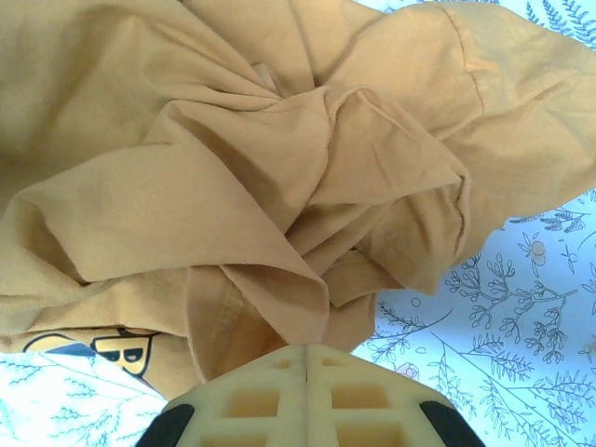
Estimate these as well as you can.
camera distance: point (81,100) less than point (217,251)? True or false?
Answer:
False.
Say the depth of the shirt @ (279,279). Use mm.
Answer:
136 mm.
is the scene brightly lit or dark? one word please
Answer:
bright
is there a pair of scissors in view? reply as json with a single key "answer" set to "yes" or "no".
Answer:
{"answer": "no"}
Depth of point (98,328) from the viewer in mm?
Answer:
151 mm.
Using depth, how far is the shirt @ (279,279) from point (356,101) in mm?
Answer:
79 mm.
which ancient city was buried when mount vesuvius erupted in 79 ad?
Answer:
pompeii was buried by the eruption of mount vesuvius in 79 ad.
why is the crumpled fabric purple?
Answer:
it's not purple, it's mustard yellow
